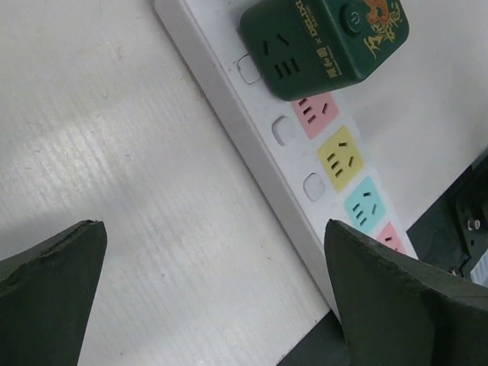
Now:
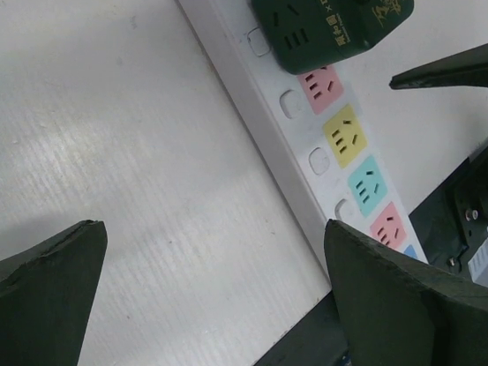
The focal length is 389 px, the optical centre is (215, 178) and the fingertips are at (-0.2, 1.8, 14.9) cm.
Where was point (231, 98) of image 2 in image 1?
[222, 124]
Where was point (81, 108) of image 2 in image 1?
[67, 145]
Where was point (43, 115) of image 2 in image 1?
[28, 156]
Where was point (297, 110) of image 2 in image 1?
[291, 137]
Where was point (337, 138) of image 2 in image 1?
[332, 162]
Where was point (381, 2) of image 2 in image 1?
[374, 31]
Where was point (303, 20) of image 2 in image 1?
[293, 50]
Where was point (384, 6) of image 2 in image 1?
[377, 36]
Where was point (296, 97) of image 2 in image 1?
[289, 124]
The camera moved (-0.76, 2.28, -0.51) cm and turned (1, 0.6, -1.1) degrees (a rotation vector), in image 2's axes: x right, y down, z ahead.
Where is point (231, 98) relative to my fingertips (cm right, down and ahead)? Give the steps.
Match in image 1: (222, 124)
Lens distortion: small
Corrected for the turn = (222, 124) rotated by (-1, -0.6, 1.1) degrees = (219, 131)
Shift in y = 131 - 98 = 33 px
Pixels from centre = 131 - 178 = -47 px
Depth = (focal length · move down - pixels from centre · move ahead) / shift = (389 · 2.28 - (-47) · (-0.51)) / 33 = (886.92 - 23.97) / 33 = 862.95 / 33 = 26.2 cm
Right of the camera = (x - centre x) · depth / focal length = (231 - 215) · 26.2 / 389 = 1.1 cm
Down from the camera = (y - centre y) · depth / focal length = (98 - 178) · 26.2 / 389 = -5.4 cm
Offset = (right, down, depth) - fingertips = (1.1, -5.4, 26.2) - (-0.2, 1.8, 14.9) = (1.3, -7.2, 11.3) cm
Is that point where the fingertips would close? no
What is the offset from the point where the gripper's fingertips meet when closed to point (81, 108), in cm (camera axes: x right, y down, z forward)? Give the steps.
Match in image 1: (67, 145)
Lens distortion: small
Corrected for the turn = (67, 145) rotated by (-1, -0.6, 1.1) degrees = (63, 149)
Shift in y = 149 - 108 = 41 px
Pixels from centre = 149 - 178 = -29 px
Depth = (focal length · move down - pixels from centre · move ahead) / shift = (389 · 2.28 - (-29) · (-0.51)) / 41 = (886.92 - 14.79) / 41 = 872.13 / 41 = 21.3 cm
Right of the camera = (x - centre x) · depth / focal length = (81 - 215) · 21.3 / 389 = -7.3 cm
Down from the camera = (y - centre y) · depth / focal length = (108 - 178) · 21.3 / 389 = -3.8 cm
Offset = (right, down, depth) - fingertips = (-7.3, -3.8, 21.3) - (-0.2, 1.8, 14.9) = (-7.1, -5.6, 6.4) cm
Is that point where the fingertips would close? no
